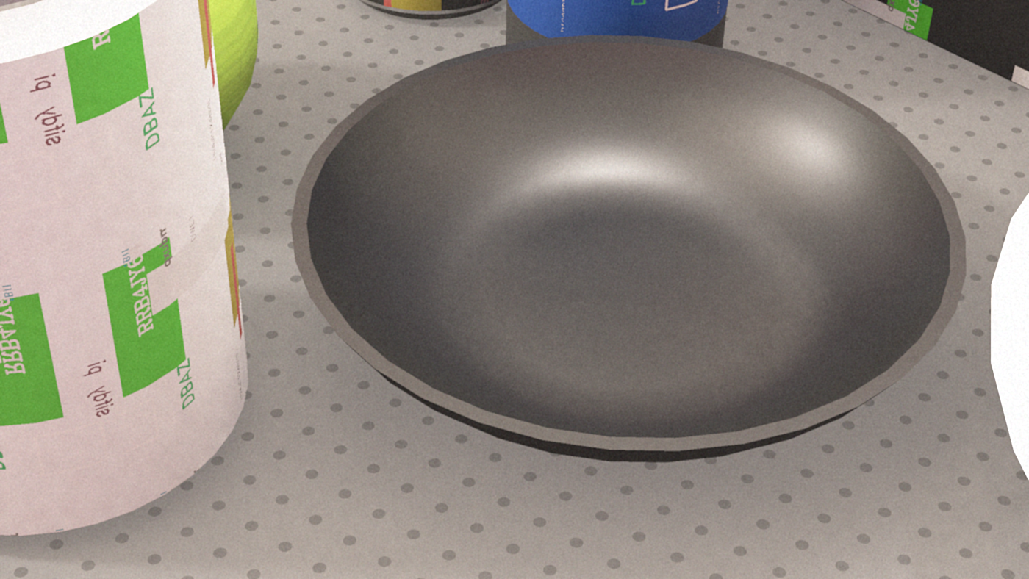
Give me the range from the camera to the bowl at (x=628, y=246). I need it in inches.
The camera depth at the bowl at (x=628, y=246) is 14.6 inches.
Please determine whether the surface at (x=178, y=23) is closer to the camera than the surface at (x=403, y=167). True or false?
true
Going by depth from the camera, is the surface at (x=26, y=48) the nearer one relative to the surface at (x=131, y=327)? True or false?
true
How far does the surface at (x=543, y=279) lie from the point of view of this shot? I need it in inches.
The surface at (x=543, y=279) sits 14.2 inches from the camera.
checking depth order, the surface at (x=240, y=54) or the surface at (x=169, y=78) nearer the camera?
Between the surface at (x=169, y=78) and the surface at (x=240, y=54), the nearer to the camera turns out to be the surface at (x=169, y=78).
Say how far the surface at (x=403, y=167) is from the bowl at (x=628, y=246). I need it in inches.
Measured in 3D, the distance from the surface at (x=403, y=167) to the bowl at (x=628, y=246) is 2.0 inches.
